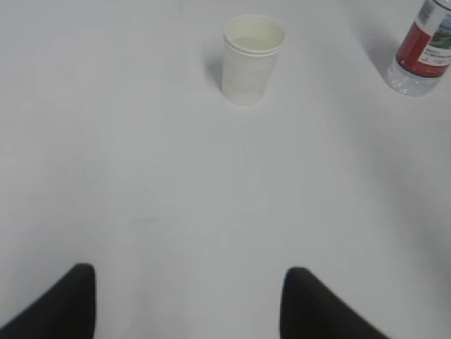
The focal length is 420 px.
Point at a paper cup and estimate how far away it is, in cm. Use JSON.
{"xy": [254, 38], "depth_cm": 50.4}
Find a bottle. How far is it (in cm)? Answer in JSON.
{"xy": [429, 49], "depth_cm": 49.2}
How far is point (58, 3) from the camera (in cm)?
64.2
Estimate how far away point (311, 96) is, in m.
0.539
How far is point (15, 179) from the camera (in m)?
0.427
